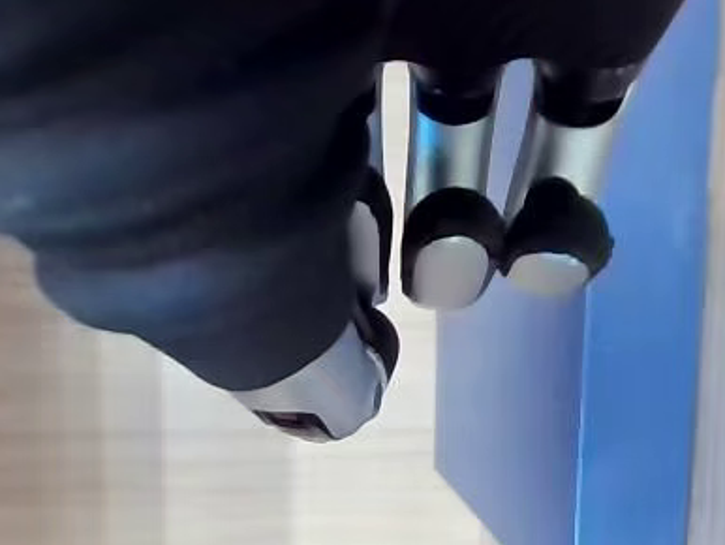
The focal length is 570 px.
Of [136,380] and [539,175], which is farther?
[136,380]

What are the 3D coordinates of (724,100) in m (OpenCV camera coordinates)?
(0.101, -0.047, 0.168)

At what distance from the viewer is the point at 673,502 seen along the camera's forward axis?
0.586 ft

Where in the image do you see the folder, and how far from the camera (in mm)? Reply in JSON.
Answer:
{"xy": [600, 451], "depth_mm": 182}

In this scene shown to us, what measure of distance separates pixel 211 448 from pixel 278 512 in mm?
67

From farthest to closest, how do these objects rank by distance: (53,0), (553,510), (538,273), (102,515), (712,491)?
1. (102,515)
2. (553,510)
3. (712,491)
4. (538,273)
5. (53,0)

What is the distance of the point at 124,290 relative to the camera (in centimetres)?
6.0

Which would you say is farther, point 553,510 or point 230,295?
point 553,510

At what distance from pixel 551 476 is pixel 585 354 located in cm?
5.2

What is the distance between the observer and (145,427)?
38.5cm

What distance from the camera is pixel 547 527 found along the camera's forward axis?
0.662 ft

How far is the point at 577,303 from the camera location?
19.2 centimetres

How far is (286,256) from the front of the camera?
2.49 inches

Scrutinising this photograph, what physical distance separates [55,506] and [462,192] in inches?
15.22

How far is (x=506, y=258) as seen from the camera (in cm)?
12.1

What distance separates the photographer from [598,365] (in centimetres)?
18.3

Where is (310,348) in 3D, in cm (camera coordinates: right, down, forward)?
(-0.8, 1.1, 8.1)

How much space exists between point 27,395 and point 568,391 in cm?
36.0
